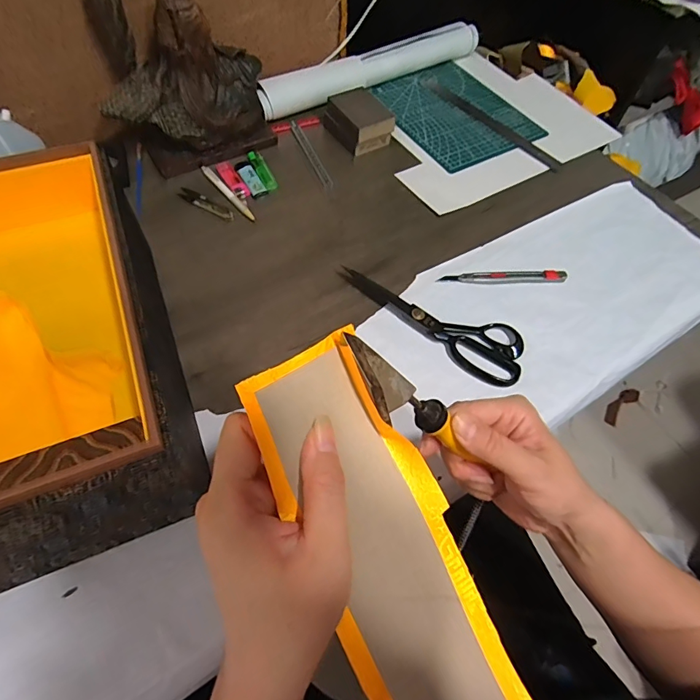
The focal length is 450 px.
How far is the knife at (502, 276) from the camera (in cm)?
58.8
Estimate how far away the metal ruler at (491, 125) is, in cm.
78.0
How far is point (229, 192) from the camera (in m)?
0.648
